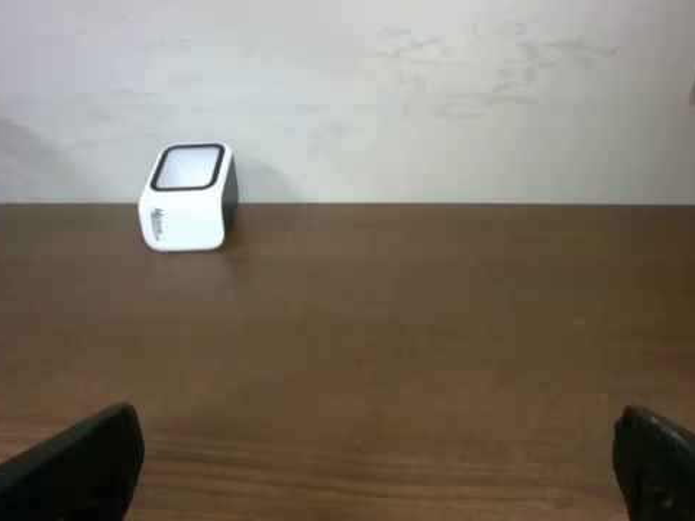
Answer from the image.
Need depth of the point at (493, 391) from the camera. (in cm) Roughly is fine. I'd say 33 cm.
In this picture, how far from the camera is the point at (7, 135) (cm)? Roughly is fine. Around 64 cm.
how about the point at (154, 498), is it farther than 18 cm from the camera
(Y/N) Y
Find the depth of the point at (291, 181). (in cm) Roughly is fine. Maybe 63 cm.
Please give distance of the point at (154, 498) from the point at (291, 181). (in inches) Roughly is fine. About 17 in, straight-line.
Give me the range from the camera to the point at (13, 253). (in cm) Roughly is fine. About 55 cm from the camera.
